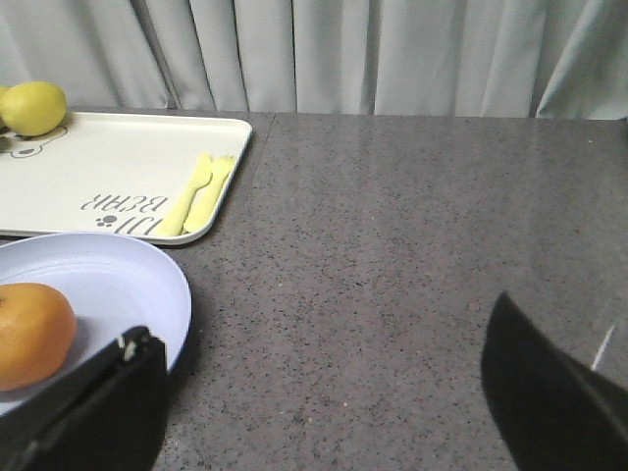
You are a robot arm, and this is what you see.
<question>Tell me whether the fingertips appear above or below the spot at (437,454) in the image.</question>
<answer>above</answer>
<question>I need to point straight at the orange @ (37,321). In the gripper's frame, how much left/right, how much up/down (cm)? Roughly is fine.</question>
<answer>left by 18 cm and down by 10 cm</answer>
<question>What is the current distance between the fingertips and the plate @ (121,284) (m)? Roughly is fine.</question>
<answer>0.33 m</answer>
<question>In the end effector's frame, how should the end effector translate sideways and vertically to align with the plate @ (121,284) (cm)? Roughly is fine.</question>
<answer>left by 16 cm and down by 12 cm</answer>
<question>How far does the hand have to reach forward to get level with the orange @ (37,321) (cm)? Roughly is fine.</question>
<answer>17 cm</answer>
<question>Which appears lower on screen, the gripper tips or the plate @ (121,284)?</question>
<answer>the gripper tips</answer>
